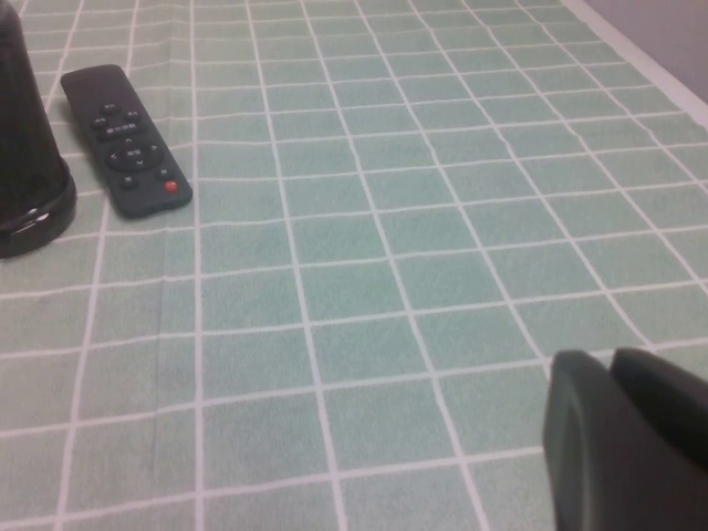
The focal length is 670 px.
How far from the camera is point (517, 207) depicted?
16.65 inches

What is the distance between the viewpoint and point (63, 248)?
0.373 meters

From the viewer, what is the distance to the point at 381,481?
0.272m

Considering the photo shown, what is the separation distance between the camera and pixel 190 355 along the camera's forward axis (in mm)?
319

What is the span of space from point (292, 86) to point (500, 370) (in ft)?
1.024

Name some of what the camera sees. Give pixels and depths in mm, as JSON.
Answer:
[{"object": "remote", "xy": [125, 137], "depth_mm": 430}, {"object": "checked cloth", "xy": [387, 254], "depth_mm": 382}]

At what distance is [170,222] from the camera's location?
1.295ft

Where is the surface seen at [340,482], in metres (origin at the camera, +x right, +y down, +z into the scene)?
(-0.005, 0.082, 0.271)

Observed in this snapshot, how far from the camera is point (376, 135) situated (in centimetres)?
48.0

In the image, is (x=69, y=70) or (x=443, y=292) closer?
(x=443, y=292)

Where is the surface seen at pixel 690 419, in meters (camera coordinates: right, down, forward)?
(0.047, 0.019, 0.093)

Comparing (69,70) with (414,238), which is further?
(69,70)

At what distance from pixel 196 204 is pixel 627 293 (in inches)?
9.99

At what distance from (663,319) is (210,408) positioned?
0.234m

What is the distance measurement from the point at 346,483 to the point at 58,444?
12.0cm

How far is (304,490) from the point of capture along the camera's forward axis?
26.8cm

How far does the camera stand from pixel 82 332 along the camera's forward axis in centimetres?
32.7

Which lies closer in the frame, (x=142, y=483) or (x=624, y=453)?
(x=624, y=453)
